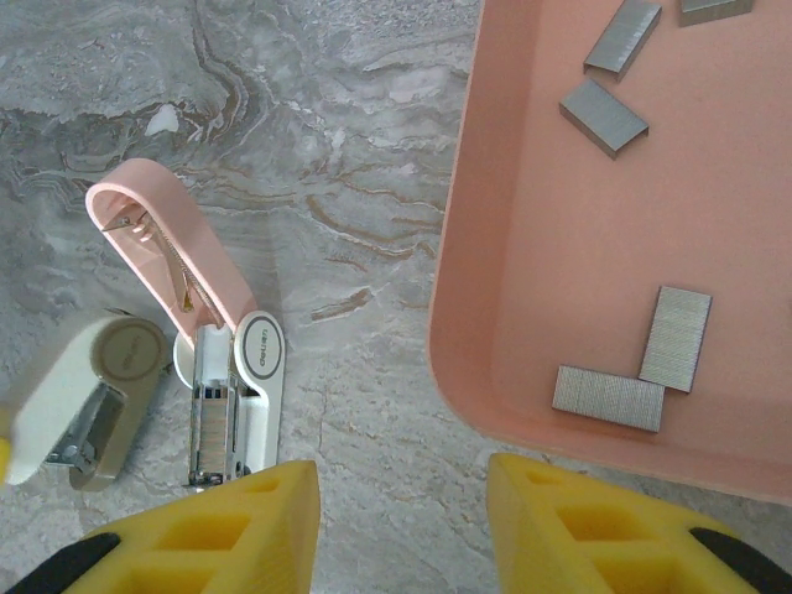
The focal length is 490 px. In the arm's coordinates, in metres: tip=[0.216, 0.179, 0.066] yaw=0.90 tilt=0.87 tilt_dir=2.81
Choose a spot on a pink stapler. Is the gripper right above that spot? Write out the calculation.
Pink stapler: pixel (229, 349)
Spot straight below the gripper: (470, 479)
Error right in the image ≈ -0.071 m
Error up in the image ≈ 0.041 m
Image right, in the arm's axes = (cos(yaw), sin(yaw)) = (cos(0.90), sin(0.90)) = (0.622, 0.783)
Image up, in the arm's axes = (-sin(yaw), cos(yaw)) = (-0.783, 0.622)
Move = error right × image right + error up × image up = -0.071 × (0.622, 0.783) + 0.041 × (-0.783, 0.622) = (-0.076, -0.030) m
New position = tip + move = (0.216, 0.179) + (-0.076, -0.030) = (0.140, 0.149) m
Distance to move = √((-0.076)² + (-0.030)²) = 0.082 m
Lined up (within 0.02 m)? 0.082 ≥ 0.02, so no
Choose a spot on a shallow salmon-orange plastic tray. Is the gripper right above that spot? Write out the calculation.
Shallow salmon-orange plastic tray: pixel (564, 238)
Spot straight below the gripper: (470, 479)
Error right in the image ≈ 0.035 m
Error up in the image ≈ 0.069 m
Image right, in the arm's axes = (cos(yaw), sin(yaw)) = (cos(0.90), sin(0.90)) = (0.622, 0.783)
Image up, in the arm's axes = (-sin(yaw), cos(yaw)) = (-0.783, 0.622)
Move = error right × image right + error up × image up = 0.035 × (0.622, 0.783) + 0.069 × (-0.783, 0.622) = (-0.032, 0.070) m
New position = tip + move = (0.216, 0.179) + (-0.032, 0.070) = (0.184, 0.249) m
Distance to move = √((-0.032)² + 0.070²) = 0.077 m
Lined up (within 0.02 m)? 0.077 ≥ 0.02, so no
